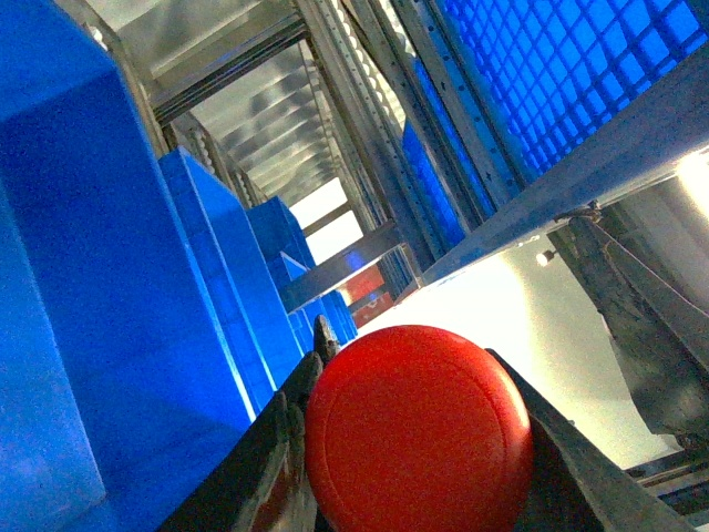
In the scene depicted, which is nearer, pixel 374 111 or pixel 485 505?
pixel 485 505

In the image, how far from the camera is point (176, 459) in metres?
0.405

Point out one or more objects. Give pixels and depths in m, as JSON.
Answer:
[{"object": "red button", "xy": [418, 432], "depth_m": 0.068}]

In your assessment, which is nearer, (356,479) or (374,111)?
(356,479)

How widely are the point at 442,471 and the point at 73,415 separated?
17.50 inches

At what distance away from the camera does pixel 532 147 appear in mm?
351

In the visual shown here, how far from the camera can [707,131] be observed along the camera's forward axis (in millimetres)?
127

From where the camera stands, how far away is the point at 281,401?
0.075 meters

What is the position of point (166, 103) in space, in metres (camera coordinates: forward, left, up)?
(0.920, 0.393, 0.352)

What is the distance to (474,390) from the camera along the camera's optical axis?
0.226ft

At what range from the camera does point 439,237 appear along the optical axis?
78.5 cm

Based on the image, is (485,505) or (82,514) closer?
(485,505)

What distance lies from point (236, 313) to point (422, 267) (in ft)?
1.280

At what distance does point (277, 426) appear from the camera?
0.070 metres

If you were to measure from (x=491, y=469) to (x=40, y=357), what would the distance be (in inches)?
17.75

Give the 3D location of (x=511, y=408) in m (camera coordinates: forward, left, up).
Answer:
(0.069, -0.025, -0.021)

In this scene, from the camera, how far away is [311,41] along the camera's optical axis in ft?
3.031
